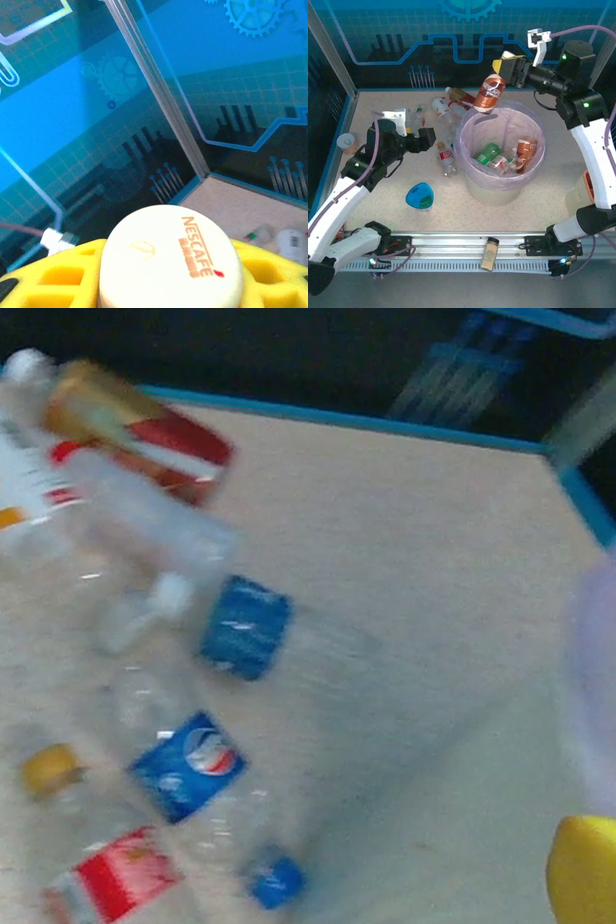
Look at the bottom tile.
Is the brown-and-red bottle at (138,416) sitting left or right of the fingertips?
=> Left
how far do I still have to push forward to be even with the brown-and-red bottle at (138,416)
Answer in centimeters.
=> 42.4 centimeters
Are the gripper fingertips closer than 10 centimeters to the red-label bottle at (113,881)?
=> Nope
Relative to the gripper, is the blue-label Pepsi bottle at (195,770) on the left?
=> Yep
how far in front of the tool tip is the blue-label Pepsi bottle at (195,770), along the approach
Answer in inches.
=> 8.2 inches
